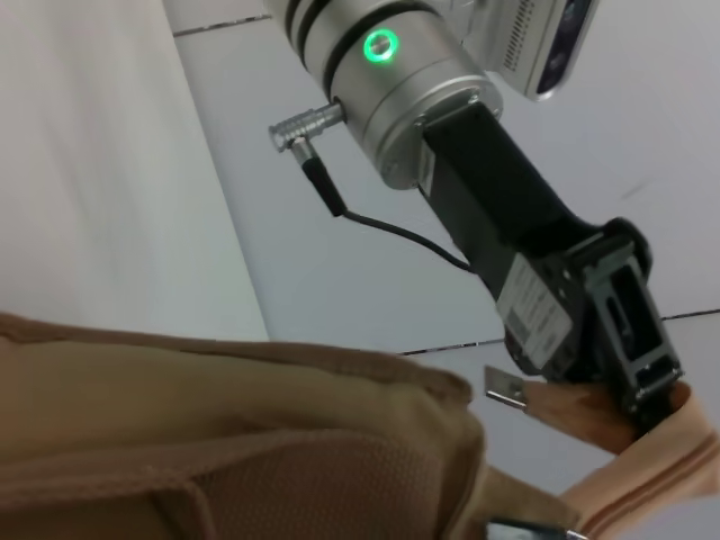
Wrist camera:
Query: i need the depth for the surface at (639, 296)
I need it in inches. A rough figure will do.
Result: 7 inches
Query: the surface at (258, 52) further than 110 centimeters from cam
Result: Nope
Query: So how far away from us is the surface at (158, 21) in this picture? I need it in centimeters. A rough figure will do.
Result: 61 centimeters
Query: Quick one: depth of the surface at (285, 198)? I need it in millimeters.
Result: 751 millimeters
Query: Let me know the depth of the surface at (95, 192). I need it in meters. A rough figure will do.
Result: 0.45 meters
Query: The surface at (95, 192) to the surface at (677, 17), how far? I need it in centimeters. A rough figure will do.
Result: 54 centimeters
